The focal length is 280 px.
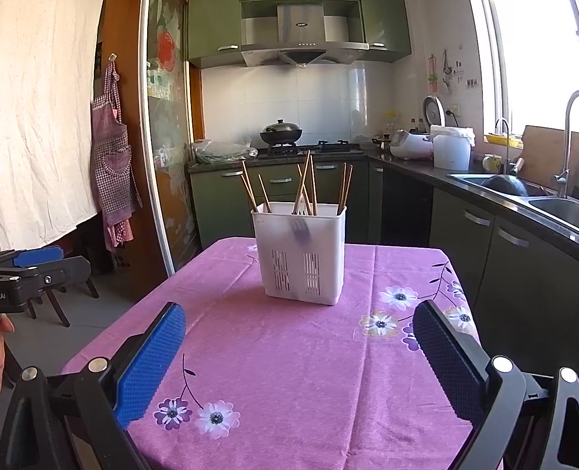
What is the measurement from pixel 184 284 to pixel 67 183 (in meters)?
0.977

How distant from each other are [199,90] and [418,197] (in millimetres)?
1961

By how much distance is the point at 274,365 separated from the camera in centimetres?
34.1

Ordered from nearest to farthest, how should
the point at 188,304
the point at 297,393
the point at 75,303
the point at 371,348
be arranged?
the point at 297,393, the point at 371,348, the point at 188,304, the point at 75,303

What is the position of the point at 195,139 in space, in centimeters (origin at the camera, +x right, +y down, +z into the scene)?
(-76.9, -77.4, 209.6)

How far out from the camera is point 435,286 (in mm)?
473

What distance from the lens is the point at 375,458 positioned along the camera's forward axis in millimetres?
201

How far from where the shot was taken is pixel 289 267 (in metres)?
0.455

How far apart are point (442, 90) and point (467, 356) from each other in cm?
213.3

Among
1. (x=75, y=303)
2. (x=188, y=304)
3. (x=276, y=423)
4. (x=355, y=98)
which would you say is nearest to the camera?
(x=276, y=423)

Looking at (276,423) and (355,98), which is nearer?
(276,423)

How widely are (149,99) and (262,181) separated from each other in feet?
3.119

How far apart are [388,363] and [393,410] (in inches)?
3.01

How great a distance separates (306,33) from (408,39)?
0.836 meters

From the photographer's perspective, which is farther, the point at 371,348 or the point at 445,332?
the point at 371,348

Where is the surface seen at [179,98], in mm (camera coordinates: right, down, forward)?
(-790, -967, 1717)

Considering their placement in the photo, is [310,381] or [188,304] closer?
[310,381]

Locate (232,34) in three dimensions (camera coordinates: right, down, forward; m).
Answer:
(-0.436, -1.492, 1.678)

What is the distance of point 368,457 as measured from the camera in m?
0.203

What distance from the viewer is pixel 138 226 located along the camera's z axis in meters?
1.431

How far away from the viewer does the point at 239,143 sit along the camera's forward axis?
2156mm

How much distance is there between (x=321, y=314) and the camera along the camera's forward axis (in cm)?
44.0

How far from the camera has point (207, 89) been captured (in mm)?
2155
